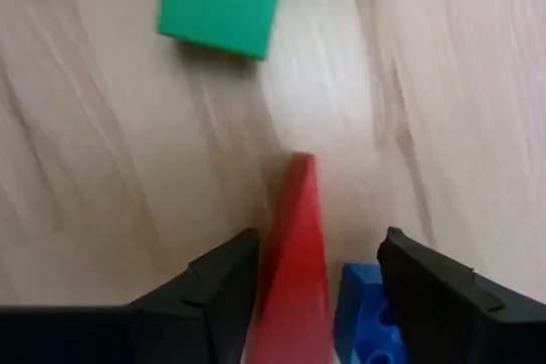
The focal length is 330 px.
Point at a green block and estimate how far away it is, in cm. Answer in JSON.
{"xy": [219, 24], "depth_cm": 8.8}
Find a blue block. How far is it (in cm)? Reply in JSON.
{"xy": [360, 302], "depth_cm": 10.0}
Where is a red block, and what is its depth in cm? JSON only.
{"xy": [295, 264], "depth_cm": 9.0}
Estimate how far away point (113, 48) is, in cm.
10.0
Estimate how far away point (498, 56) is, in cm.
12.1
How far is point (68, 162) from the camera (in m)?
0.101
